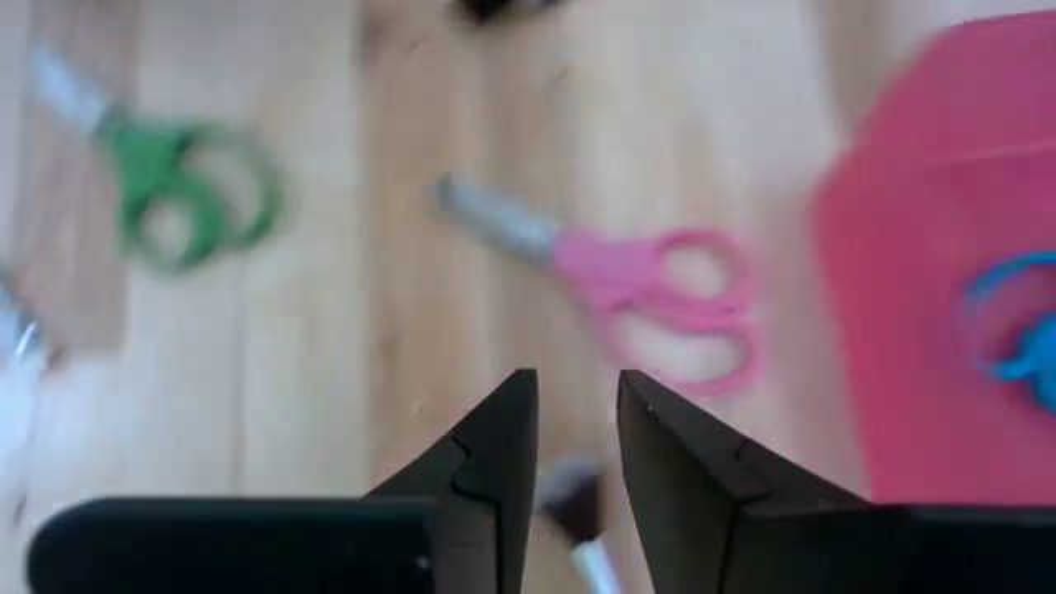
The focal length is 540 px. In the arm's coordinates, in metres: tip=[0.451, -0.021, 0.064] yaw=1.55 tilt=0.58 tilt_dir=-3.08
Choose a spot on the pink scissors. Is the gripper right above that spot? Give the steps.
Pink scissors: at (611, 269)
Spot straight below the gripper: (570, 402)
Offset right in the image ~ 0.014 m
Offset up in the image ~ 0.043 m
Image right, in the arm's axes = (cos(yaw), sin(yaw)) = (cos(1.55), sin(1.55)) = (0.021, 1.000)
Image up, in the arm's axes = (-sin(yaw), cos(yaw)) = (-1.000, 0.021)
Move = offset right * image right + offset up * image up = 0.014 * (0.021, 1.000) + 0.043 * (-1.000, 0.021) = (-0.043, 0.015) m
New position = tip + move = (0.451, -0.021) + (-0.043, 0.015) = (0.408, -0.006) m
Length of the move = sqrt((-0.043)**2 + 0.015**2) = 0.046 m
Lined up (within 0.02 m)? 0.046 >= 0.02, so no
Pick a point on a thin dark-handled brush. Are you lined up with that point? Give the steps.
Thin dark-handled brush: at (570, 485)
Spot straight below the gripper: (570, 402)
Offset right in the image ~ 0.000 m
Offset up in the image ~ -0.025 m
Image right, in the arm's axes = (cos(yaw), sin(yaw)) = (cos(1.55), sin(1.55)) = (0.021, 1.000)
Image up, in the arm's axes = (-sin(yaw), cos(yaw)) = (-1.000, 0.021)
Move = offset right * image right + offset up * image up = 0.000 * (0.021, 1.000) + (-0.025) * (-1.000, 0.021) = (0.025, -0.001) m
New position = tip + move = (0.451, -0.021) + (0.025, -0.001) = (0.476, -0.022) m
Length of the move = sqrt(0.025**2 + (-0.001)**2) = 0.025 m
Lined up (within 0.02 m)? 0.025 >= 0.02, so no
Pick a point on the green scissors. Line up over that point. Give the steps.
Green scissors: at (149, 147)
Spot straight below the gripper: (570, 402)
Offset right in the image ~ -0.158 m
Offset up in the image ~ 0.093 m
Image right, in the arm's axes = (cos(yaw), sin(yaw)) = (cos(1.55), sin(1.55)) = (0.021, 1.000)
Image up, in the arm's axes = (-sin(yaw), cos(yaw)) = (-1.000, 0.021)
Move = offset right * image right + offset up * image up = -0.158 * (0.021, 1.000) + 0.093 * (-1.000, 0.021) = (-0.096, -0.156) m
New position = tip + move = (0.451, -0.021) + (-0.096, -0.156) = (0.355, -0.177) m
Length of the move = sqrt((-0.096)**2 + (-0.156)**2) = 0.183 m
Lined up before moving (within 0.02 m)? 0.183 >= 0.02, so no
